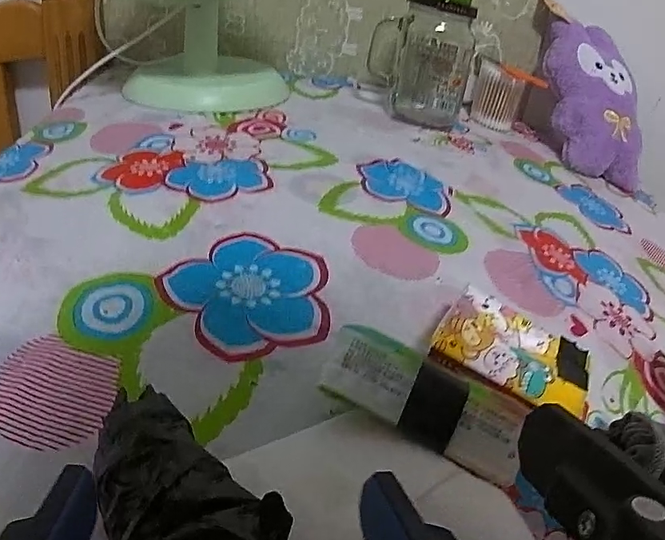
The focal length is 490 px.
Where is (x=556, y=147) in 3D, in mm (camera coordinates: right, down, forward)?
(282, -157, 556)

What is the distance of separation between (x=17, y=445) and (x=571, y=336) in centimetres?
28.5

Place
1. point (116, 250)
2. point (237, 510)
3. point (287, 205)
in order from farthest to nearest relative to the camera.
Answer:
1. point (287, 205)
2. point (116, 250)
3. point (237, 510)

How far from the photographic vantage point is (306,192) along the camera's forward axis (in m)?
0.33

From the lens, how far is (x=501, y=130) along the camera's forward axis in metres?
0.57

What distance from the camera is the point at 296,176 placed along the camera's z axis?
1.148 ft

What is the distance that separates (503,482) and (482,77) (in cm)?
52.6

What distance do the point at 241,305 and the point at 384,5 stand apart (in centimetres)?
49.0

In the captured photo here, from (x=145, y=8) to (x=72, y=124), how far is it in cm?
24.5

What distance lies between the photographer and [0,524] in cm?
11.9

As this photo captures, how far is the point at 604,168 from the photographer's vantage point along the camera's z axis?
51.7 cm

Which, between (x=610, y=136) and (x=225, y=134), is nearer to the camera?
(x=225, y=134)

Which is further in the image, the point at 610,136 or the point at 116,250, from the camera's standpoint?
the point at 610,136

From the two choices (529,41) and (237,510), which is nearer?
(237,510)

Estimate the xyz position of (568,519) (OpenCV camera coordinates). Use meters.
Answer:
(0.047, 0.044, 0.077)

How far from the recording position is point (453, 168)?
1.393 feet

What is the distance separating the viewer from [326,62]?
59.4 centimetres

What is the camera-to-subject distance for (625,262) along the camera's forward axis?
0.37m

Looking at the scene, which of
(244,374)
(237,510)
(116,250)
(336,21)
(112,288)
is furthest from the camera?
(336,21)

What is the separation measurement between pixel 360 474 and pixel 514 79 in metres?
0.51

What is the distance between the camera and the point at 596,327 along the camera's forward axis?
27.8 cm

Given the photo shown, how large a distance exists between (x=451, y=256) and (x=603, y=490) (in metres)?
0.23

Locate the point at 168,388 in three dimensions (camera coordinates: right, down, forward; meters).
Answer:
(-0.064, 0.046, 0.182)
